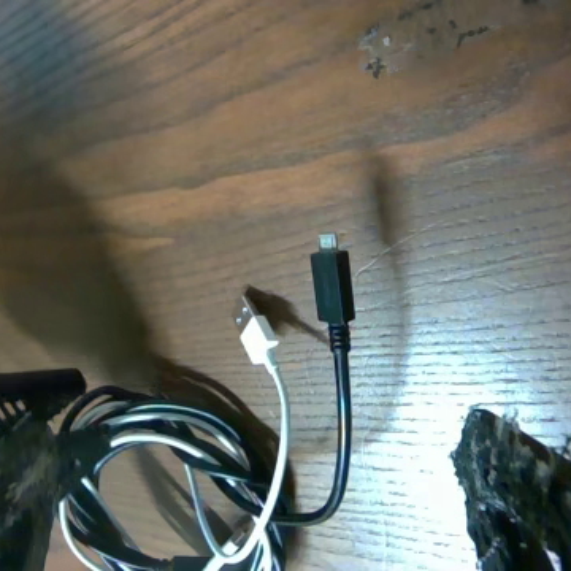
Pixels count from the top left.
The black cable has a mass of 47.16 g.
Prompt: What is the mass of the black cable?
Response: The black cable has a mass of 47.16 g.

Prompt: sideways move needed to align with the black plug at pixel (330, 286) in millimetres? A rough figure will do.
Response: Should be 24 millimetres right.

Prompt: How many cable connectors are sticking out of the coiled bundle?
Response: Two connectors are sticking out of the bundle.

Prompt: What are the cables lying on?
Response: The cables are lying on a brown surface with wood grain.

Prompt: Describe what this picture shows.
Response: A coiled bundle of black and white cables lies on a wooden surface, with a black connector and a white USB connector extending from it, and dark gripper parts showing at the edges.

